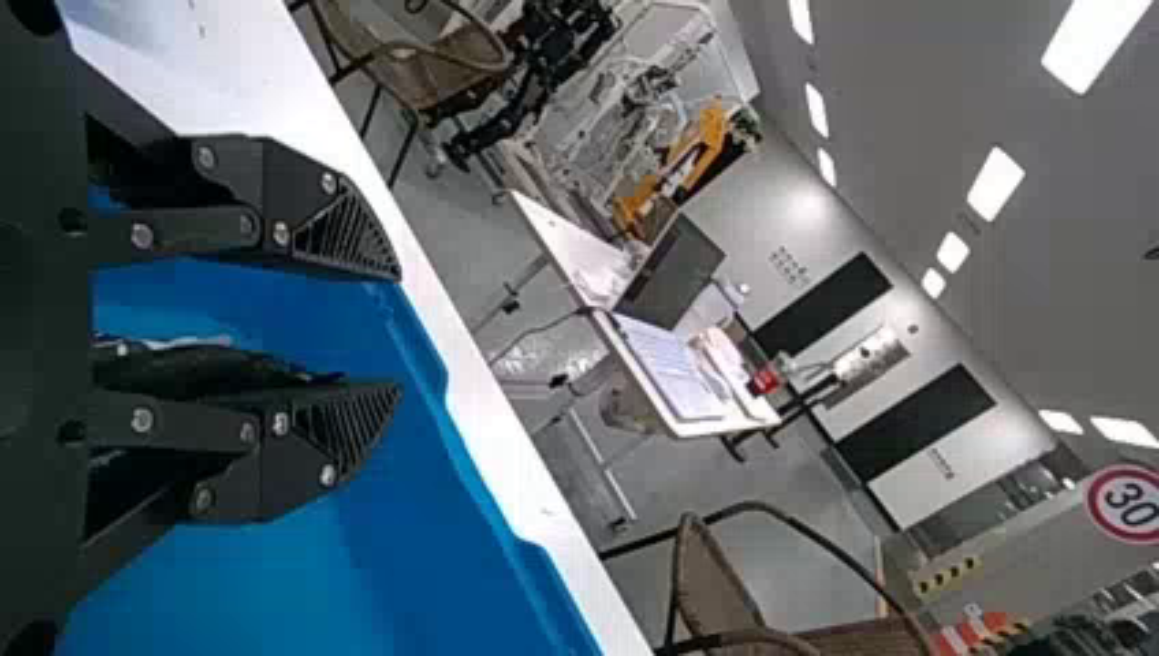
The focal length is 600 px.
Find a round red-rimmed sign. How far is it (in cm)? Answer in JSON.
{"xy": [1124, 485], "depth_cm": 357.8}
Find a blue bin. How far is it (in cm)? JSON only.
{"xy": [397, 569], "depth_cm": 25.8}
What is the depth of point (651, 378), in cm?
108.1
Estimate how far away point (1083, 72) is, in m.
2.77
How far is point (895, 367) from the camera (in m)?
8.07
